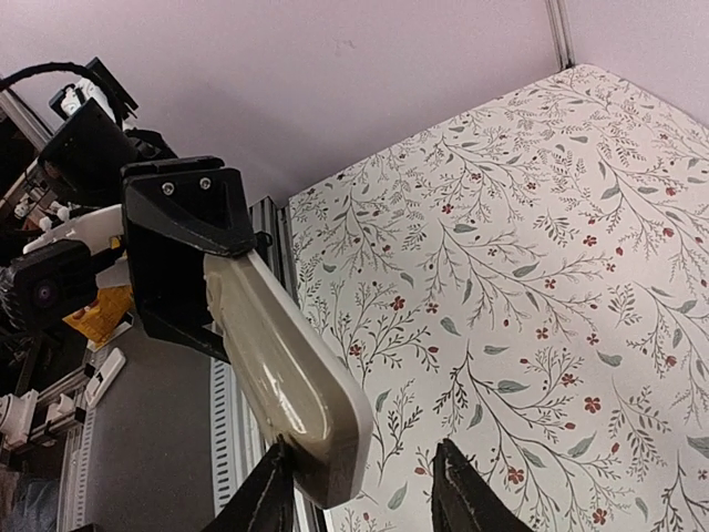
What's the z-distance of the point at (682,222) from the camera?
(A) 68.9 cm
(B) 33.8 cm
B
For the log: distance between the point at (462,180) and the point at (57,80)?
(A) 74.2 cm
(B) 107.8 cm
A
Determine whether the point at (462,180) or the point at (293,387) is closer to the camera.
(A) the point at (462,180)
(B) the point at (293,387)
B
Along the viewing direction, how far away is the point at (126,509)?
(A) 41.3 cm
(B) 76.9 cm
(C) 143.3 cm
A
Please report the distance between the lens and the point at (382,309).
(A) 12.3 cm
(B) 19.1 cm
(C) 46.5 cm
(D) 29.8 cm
C
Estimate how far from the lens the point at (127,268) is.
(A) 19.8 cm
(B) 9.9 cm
A
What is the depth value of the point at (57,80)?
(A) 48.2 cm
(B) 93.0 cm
A
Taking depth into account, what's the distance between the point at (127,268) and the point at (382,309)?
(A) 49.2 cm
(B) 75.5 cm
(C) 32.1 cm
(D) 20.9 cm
C
